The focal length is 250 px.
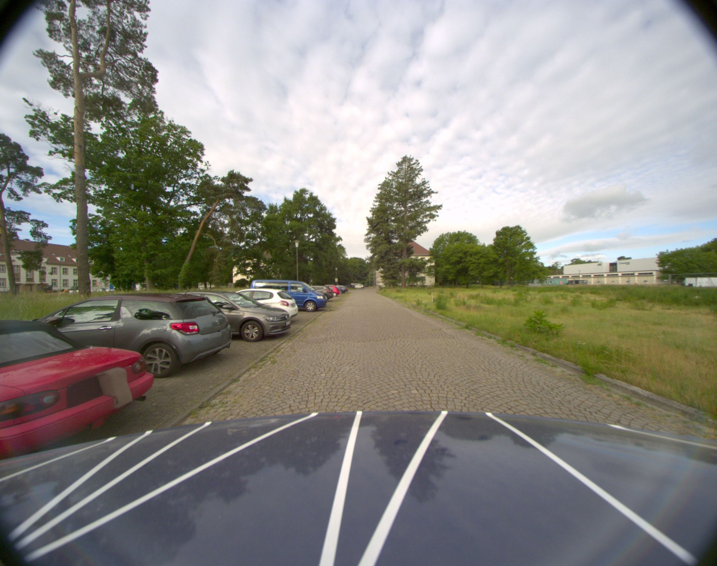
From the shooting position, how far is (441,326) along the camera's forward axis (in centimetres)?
972

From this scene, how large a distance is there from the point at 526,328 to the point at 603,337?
244 centimetres

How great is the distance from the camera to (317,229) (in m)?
66.8

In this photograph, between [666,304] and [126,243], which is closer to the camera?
[666,304]

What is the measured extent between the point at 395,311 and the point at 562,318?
764 centimetres

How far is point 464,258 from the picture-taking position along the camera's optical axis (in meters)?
57.1

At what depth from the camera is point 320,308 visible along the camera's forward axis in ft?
50.5

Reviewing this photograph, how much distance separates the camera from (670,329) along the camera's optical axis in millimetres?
7878

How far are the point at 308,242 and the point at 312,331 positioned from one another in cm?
5463

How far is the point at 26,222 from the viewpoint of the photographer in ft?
110

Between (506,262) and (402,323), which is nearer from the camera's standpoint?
(402,323)

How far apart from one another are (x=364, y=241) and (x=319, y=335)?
53776mm

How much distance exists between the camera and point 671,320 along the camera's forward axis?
9.29 metres

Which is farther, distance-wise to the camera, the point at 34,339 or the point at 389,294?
the point at 389,294

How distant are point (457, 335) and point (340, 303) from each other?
53.9 ft

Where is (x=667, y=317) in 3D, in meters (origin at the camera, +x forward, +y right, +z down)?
(10.46, 12.80, 1.30)

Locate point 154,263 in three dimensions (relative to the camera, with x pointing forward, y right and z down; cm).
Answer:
(3542, -2891, -316)

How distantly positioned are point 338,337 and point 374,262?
53.2 m

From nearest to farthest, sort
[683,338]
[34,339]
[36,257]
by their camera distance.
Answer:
[34,339] → [683,338] → [36,257]

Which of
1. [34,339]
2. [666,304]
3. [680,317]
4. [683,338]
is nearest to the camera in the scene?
[34,339]

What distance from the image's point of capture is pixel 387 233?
2168 inches

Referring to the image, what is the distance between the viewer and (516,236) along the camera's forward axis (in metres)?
42.9

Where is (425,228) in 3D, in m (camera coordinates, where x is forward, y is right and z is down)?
(51.24, 13.34, -11.63)
